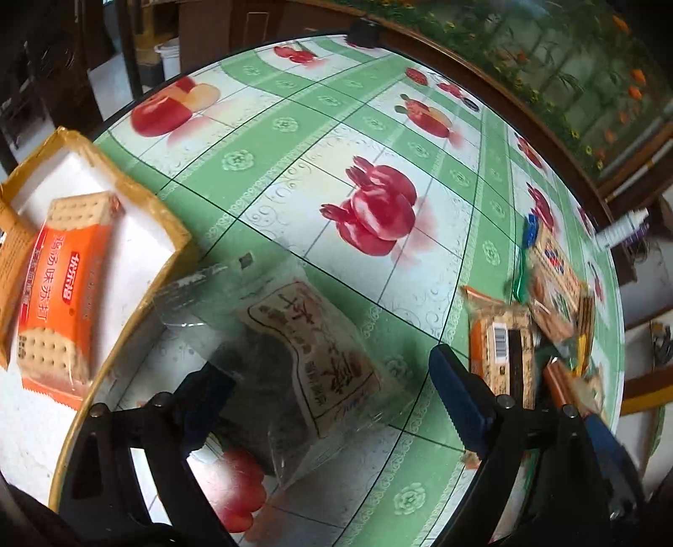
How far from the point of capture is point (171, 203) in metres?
0.133

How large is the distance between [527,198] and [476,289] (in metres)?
0.209

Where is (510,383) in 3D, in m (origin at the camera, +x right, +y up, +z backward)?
(0.114, -0.068, -0.127)

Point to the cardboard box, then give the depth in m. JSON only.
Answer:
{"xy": [139, 198], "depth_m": 0.084}

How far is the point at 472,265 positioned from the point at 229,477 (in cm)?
20.8

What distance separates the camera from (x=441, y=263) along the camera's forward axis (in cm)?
16.9

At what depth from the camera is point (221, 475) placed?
89mm

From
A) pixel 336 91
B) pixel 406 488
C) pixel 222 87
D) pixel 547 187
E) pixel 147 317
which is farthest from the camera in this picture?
pixel 547 187

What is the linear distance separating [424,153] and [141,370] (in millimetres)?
274

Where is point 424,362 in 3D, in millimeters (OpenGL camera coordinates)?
(53, -49, -139)

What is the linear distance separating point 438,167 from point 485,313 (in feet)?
0.475

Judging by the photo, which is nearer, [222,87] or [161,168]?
[161,168]

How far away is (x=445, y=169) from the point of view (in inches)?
8.53

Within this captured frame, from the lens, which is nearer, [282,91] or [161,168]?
[161,168]

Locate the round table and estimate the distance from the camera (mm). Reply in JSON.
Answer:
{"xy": [295, 126], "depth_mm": 185}

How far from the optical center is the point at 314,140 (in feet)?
0.600

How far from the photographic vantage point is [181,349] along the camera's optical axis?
108mm

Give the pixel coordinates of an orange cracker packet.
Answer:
[63, 290]

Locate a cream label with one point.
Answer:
[295,333]

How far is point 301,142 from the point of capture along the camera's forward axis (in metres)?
0.178

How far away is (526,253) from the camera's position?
0.635 feet
